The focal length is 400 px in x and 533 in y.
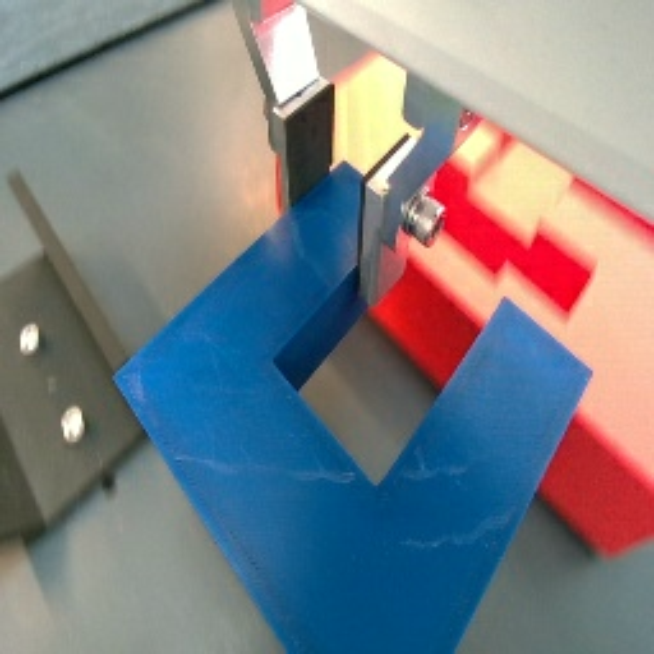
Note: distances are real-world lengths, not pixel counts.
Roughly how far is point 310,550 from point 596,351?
148mm

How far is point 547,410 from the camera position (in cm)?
11.8

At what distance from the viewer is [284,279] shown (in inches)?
5.46

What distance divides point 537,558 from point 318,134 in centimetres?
17.5

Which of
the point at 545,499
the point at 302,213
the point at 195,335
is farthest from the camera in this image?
the point at 545,499

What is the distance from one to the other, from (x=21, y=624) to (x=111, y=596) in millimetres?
35

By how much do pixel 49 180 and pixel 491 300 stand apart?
0.293 metres

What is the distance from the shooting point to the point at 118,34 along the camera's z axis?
35.0 centimetres

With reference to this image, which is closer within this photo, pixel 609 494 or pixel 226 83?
pixel 609 494

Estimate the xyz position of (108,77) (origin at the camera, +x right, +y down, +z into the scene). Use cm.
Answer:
(-17.8, -15.7, 33.3)

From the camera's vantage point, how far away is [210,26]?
37.6 cm

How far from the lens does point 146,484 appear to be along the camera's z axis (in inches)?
7.55

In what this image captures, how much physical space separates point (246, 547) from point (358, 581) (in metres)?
0.029

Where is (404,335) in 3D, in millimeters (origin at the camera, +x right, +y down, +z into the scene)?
(47, 4, 222)

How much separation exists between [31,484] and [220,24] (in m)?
0.339

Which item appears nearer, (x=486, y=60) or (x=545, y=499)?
(x=486, y=60)

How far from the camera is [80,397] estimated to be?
203 mm

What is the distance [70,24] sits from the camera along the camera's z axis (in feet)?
1.086

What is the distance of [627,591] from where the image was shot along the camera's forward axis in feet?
0.599

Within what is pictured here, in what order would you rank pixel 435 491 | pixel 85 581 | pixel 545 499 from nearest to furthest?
pixel 435 491
pixel 85 581
pixel 545 499

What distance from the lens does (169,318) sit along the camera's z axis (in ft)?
0.766

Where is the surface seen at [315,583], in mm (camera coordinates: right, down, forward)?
(-1, 47, 96)

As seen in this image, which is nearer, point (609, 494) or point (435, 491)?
point (435, 491)
